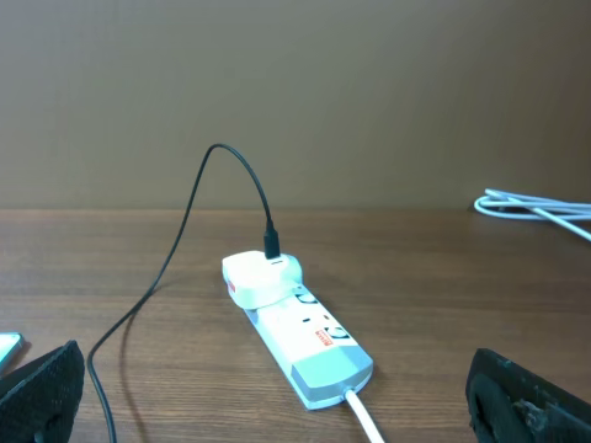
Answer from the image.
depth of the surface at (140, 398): 0.308 meters.
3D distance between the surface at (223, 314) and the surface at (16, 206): 0.467 meters.
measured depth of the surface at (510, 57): 0.565 meters.
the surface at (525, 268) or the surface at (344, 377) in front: The surface at (344, 377).
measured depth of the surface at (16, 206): 0.636 meters.
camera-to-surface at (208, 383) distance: 0.325 meters.
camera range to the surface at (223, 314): 0.406 meters.
